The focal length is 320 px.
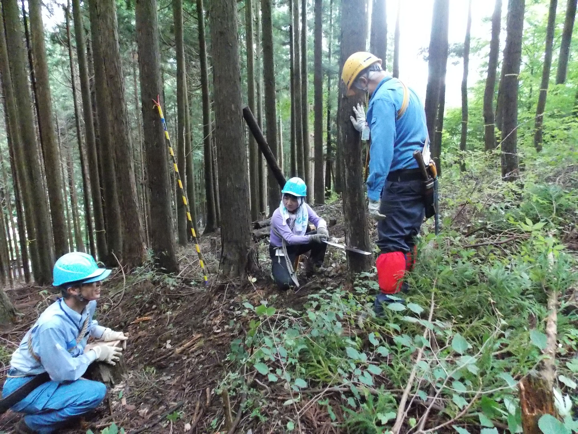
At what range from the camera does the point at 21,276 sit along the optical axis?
15320mm

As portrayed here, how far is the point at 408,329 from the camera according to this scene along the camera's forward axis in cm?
268

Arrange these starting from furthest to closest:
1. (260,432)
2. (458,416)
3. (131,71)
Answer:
(131,71) → (260,432) → (458,416)

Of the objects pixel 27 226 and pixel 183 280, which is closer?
pixel 183 280

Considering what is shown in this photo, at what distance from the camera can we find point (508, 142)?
640cm

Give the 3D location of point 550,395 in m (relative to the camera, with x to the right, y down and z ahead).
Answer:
(1.14, 0.78, 1.41)

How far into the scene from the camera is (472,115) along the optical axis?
62.5 feet

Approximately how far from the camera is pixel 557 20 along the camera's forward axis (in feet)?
45.4

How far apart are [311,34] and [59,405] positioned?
2295 cm

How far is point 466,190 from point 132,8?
12119 millimetres

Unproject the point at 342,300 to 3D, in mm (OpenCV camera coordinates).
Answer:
(553, 864, 3354)

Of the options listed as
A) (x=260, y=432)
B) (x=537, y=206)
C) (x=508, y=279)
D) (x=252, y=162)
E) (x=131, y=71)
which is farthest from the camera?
(x=131, y=71)

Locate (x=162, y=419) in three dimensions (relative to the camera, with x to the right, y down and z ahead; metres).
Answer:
(-1.10, 1.76, 2.81)

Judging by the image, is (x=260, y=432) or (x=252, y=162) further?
(x=252, y=162)

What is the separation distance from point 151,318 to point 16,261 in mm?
19854

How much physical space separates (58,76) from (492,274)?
84.9 feet

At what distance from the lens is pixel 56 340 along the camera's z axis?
8.87ft

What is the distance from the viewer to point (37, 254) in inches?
362

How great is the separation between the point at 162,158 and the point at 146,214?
41.2ft

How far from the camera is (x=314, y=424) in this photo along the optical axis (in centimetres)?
218

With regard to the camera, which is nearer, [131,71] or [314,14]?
[314,14]

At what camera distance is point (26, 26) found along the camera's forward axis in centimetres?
889

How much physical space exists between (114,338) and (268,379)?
1853 millimetres
